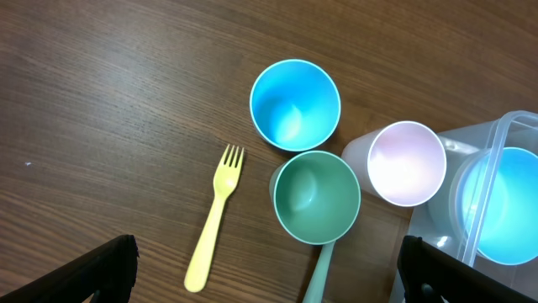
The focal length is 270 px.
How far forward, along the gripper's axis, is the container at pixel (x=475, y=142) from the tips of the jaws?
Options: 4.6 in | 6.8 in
6.8 in
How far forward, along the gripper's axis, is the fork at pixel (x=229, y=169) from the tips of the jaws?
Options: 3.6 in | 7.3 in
7.3 in
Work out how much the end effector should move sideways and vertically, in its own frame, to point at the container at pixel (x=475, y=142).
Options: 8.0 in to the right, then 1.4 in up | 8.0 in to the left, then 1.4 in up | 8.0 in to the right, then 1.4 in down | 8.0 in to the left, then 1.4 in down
8.0 in to the right, then 1.4 in down
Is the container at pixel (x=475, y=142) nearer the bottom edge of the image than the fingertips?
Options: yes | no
no
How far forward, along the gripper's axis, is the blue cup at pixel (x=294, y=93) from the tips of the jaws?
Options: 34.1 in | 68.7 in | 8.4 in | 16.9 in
8.4 in
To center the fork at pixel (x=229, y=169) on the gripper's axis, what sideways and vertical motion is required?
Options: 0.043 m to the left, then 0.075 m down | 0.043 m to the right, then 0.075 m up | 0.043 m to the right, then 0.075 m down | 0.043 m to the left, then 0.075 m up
0.043 m to the left, then 0.075 m down
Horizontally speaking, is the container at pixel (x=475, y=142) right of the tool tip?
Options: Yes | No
Yes
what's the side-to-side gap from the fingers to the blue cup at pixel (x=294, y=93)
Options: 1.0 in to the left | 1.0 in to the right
1.0 in to the right
